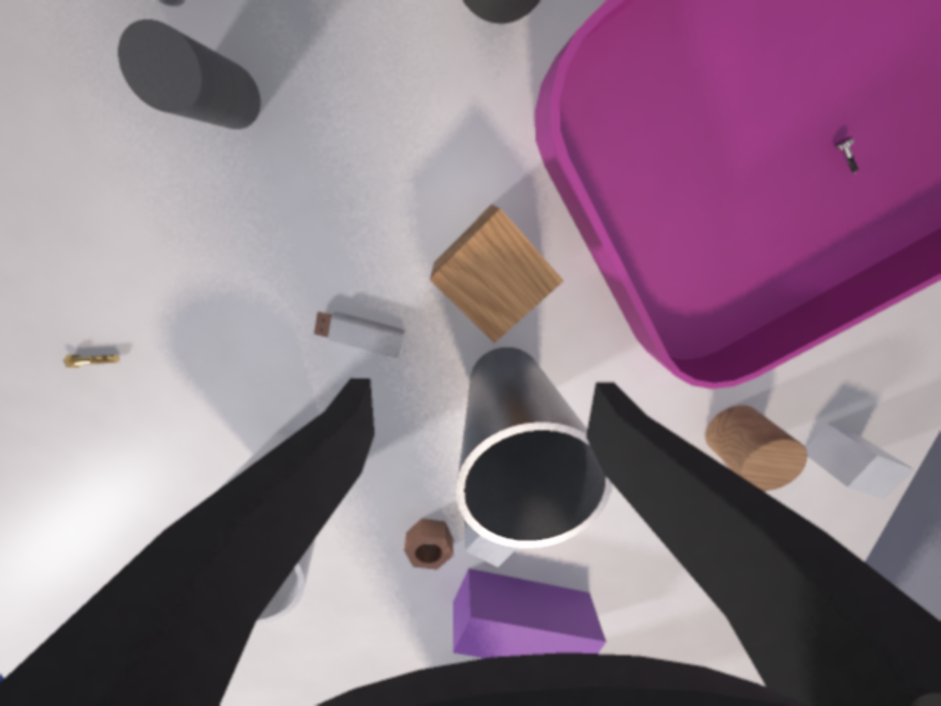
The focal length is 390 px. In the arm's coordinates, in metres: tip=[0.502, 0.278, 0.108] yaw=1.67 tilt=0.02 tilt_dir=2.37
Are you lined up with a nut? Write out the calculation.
Nut: pixel (428, 552)
Where the gripper would land: (468, 301)
Error right in the image ≈ -0.025 m
Error up in the image ≈ -0.199 m
Image right, in the arm's axes = (cos(yaw), sin(yaw)) = (cos(1.67), sin(1.67)) = (-0.099, 0.995)
Image up, in the arm's axes = (-sin(yaw), cos(yaw)) = (-0.995, -0.099)
Move = error right × image right + error up × image up = -0.025 × (-0.099, 0.995) + (-0.199) × (-0.995, -0.099) = (0.200, -0.005) m
Goal = tip + move = (0.502, 0.278) + (0.200, -0.005) = (0.702, 0.273) m
Distance to move = √(0.200² + (-0.005)²) = 0.200 m
Lined up (within 0.02 m)? 0.200 ≥ 0.02, so no
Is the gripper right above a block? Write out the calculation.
Block: pixel (494, 274)
Where the gripper would land: (468, 301)
Error right in the image ≈ 0.010 m
Error up in the image ≈ 0.025 m
Image right, in the arm's axes = (cos(yaw), sin(yaw)) = (cos(1.67), sin(1.67)) = (-0.099, 0.995)
Image up, in the arm's axes = (-sin(yaw), cos(yaw)) = (-0.995, -0.099)
Move = error right × image right + error up × image up = 0.010 × (-0.099, 0.995) + 0.025 × (-0.995, -0.099) = (-0.026, 0.007) m
Goal = tip + move = (0.502, 0.278) + (-0.026, 0.007) = (0.476, 0.285) m
Distance to move = √((-0.026)² + 0.007²) = 0.027 m
Lined up (within 0.02 m)? 0.027 ≥ 0.02, so no
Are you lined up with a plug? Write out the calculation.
Plug: pixel (359, 333)
Where the gripper would land: (468, 301)
Error right in the image ≈ -0.063 m
Error up in the image ≈ -0.019 m
Image right, in the arm's axes = (cos(yaw), sin(yaw)) = (cos(1.67), sin(1.67)) = (-0.099, 0.995)
Image up, in the arm's axes = (-sin(yaw), cos(yaw)) = (-0.995, -0.099)
Move = error right × image right + error up × image up = -0.063 × (-0.099, 0.995) + (-0.019) × (-0.995, -0.099) = (0.025, -0.061) m
Goal = tip + move = (0.502, 0.278) + (0.025, -0.061) = (0.527, 0.217) m
Distance to move = √(0.025² + (-0.061)²) = 0.066 m
Lined up (within 0.02 m)? 0.066 ≥ 0.02, so no
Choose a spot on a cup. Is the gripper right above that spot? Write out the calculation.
Cup: pixel (525, 466)
Where the gripper would land: (468, 301)
Error right in the image ≈ 0.032 m
Error up in the image ≈ -0.077 m
Image right, in the arm's axes = (cos(yaw), sin(yaw)) = (cos(1.67), sin(1.67)) = (-0.099, 0.995)
Image up, in the arm's axes = (-sin(yaw), cos(yaw)) = (-0.995, -0.099)
Move = error right × image right + error up × image up = 0.032 × (-0.099, 0.995) + (-0.077) × (-0.995, -0.099) = (0.073, 0.039) m
Goal = tip + move = (0.502, 0.278) + (0.073, 0.039) = (0.575, 0.317) m
Distance to move = √(0.073² + 0.039²) = 0.083 m
Lined up (within 0.02 m)? 0.083 ≥ 0.02, so no
